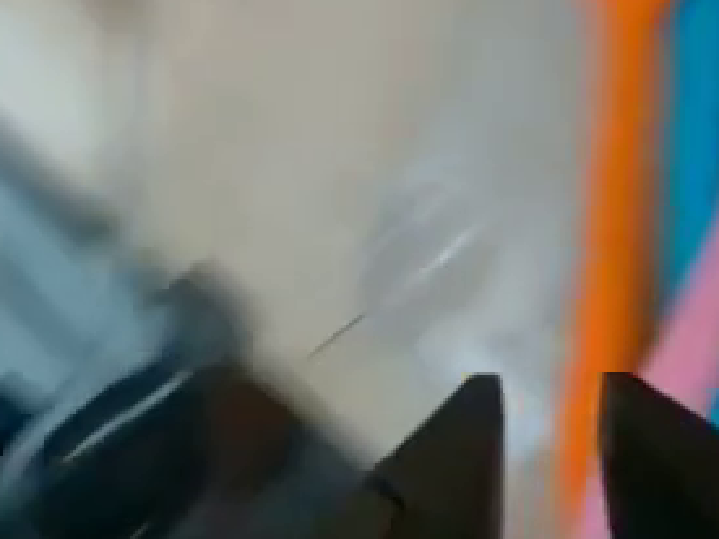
If you stretched a string from pixel [618, 412] straight to pixel [319, 233], how long would it be? Give it in centimeters. Roughly is fine.
The actual distance between pixel [618, 412] and pixel [319, 233] is close to 16 cm.
If you stretched a string from pixel [381, 147] straight to pixel [616, 298], how long would it be? Give it in centimeters. Roughly is fine.
The actual distance between pixel [381, 147] and pixel [616, 298] is close to 8 cm.
If you stretched a string from pixel [465, 345] straight to pixel [629, 1], how long would it be? Give it in centimeters. Roughly is fine.
The actual distance between pixel [465, 345] and pixel [629, 1] is close to 11 cm.
Depth estimate for pixel [319, 233], please. Give it in centimeters. Roughly is fine.
From the viewpoint of this photo, pixel [319, 233] is 24 cm away.
